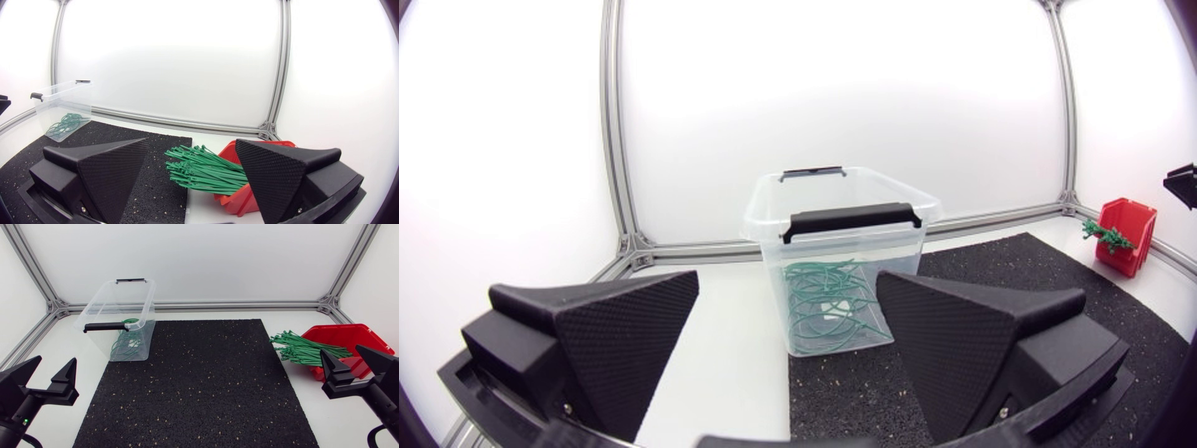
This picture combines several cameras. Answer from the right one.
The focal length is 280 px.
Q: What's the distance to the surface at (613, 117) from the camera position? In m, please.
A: 0.535 m.
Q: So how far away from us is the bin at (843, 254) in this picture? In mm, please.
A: 249 mm.
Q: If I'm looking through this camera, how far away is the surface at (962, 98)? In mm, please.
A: 569 mm.
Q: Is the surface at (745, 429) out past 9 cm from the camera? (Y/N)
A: Y.
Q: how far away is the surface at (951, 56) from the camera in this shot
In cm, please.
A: 54.3 cm.
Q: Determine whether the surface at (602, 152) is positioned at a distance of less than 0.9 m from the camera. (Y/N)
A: Y.
